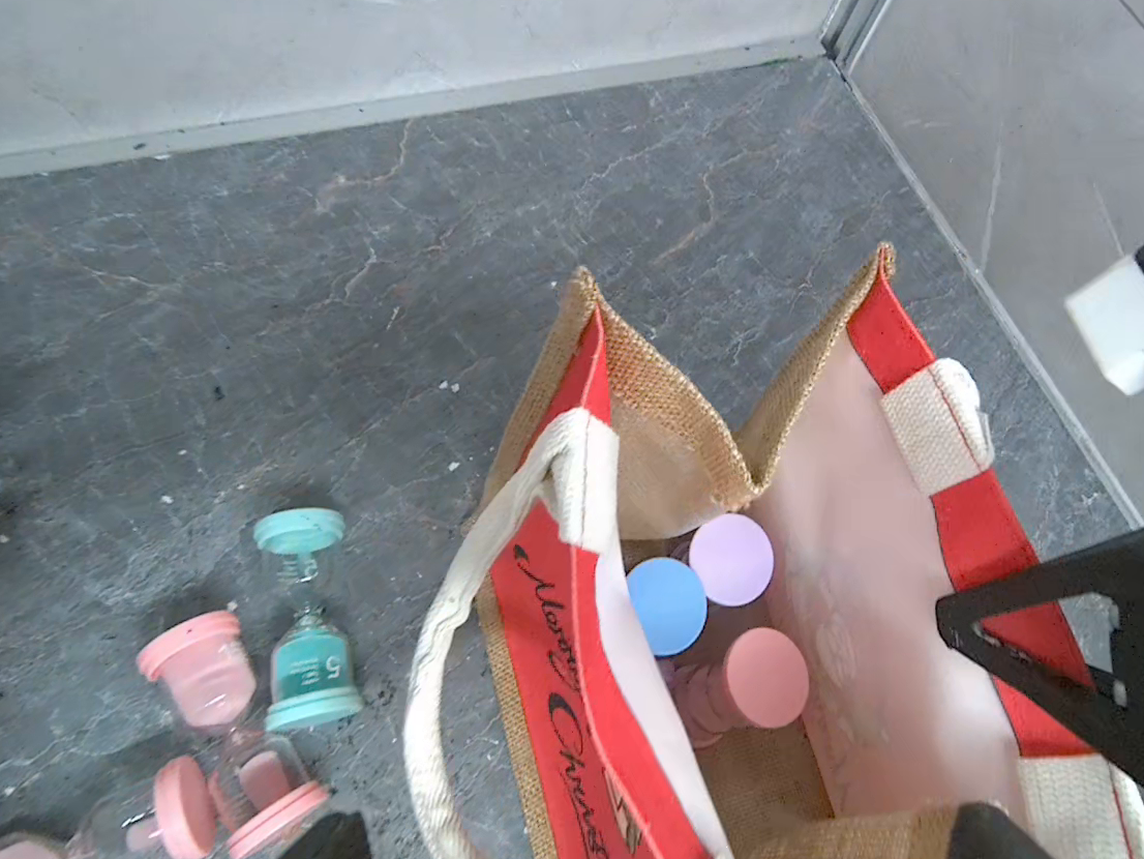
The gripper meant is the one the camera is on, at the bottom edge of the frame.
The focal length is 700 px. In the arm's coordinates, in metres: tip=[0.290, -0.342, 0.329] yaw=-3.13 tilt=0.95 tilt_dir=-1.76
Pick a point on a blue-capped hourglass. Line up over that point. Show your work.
Blue-capped hourglass: at (665, 604)
Where the gripper would land: (499, 834)
Offset right in the picture ≈ 0.058 m
Offset up in the picture ≈ 0.089 m
Picture right, in the arm's axes = (cos(yaw), sin(yaw)) = (cos(-3.13), sin(-3.13)) = (-1.000, -0.012)
Picture up, in the arm's axes = (-sin(yaw), cos(yaw)) = (0.012, -1.000)
Move = offset right · picture right + offset up · picture up = 0.058 · (-1.000, -0.012) + 0.089 · (0.012, -1.000) = (-0.057, -0.090) m
Target = tip + move = (0.290, -0.342) + (-0.057, -0.090) = (0.233, -0.432) m
Length of the move = √((-0.057)² + (-0.090)²) = 0.107 m
Lined up to begin with (within 0.02 m)? 0.107 ≥ 0.02, so no
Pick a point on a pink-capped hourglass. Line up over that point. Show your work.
Pink-capped hourglass: at (766, 677)
Where the gripper would land: (499, 834)
Offset right in the picture ≈ 0.113 m
Offset up in the picture ≈ 0.064 m
Picture right, in the arm's axes = (cos(yaw), sin(yaw)) = (cos(-3.13), sin(-3.13)) = (-1.000, -0.012)
Picture up, in the arm's axes = (-sin(yaw), cos(yaw)) = (0.012, -1.000)
Move = offset right · picture right + offset up · picture up = 0.113 · (-1.000, -0.012) + 0.064 · (0.012, -1.000) = (-0.112, -0.065) m
Target = tip + move = (0.290, -0.342) + (-0.112, -0.065) = (0.178, -0.407) m
Length of the move = √((-0.112)² + (-0.065)²) = 0.129 m
Lined up to begin with (within 0.02 m)? 0.129 ≥ 0.02, so no
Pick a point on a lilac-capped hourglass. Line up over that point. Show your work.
Lilac-capped hourglass: at (730, 560)
Where the gripper would land: (499, 834)
Offset right in the picture ≈ 0.091 m
Offset up in the picture ≈ 0.112 m
Picture right, in the arm's axes = (cos(yaw), sin(yaw)) = (cos(-3.13), sin(-3.13)) = (-1.000, -0.012)
Picture up, in the arm's axes = (-sin(yaw), cos(yaw)) = (0.012, -1.000)
Move = offset right · picture right + offset up · picture up = 0.091 · (-1.000, -0.012) + 0.112 · (0.012, -1.000) = (-0.090, -0.113) m
Target = tip + move = (0.290, -0.342) + (-0.090, -0.113) = (0.200, -0.455) m
Length of the move = √((-0.090)² + (-0.113)²) = 0.144 m
Lined up to begin with (within 0.02 m)? 0.144 ≥ 0.02, so no
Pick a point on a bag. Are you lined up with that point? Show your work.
Bag: at (872, 534)
Where the gripper would land: (499, 834)
Offset right in the picture ≈ 0.128 m
Offset up in the picture ≈ 0.105 m
Picture right, in the arm's axes = (cos(yaw), sin(yaw)) = (cos(-3.13), sin(-3.13)) = (-1.000, -0.012)
Picture up, in the arm's axes = (-sin(yaw), cos(yaw)) = (0.012, -1.000)
Move = offset right · picture right + offset up · picture up = 0.128 · (-1.000, -0.012) + 0.105 · (0.012, -1.000) = (-0.127, -0.107) m
Target = tip + move = (0.290, -0.342) + (-0.127, -0.107) = (0.163, -0.449) m
Length of the move = √((-0.127)² + (-0.107)²) = 0.166 m
Lined up (within 0.02 m)? 0.166 ≥ 0.02, so no
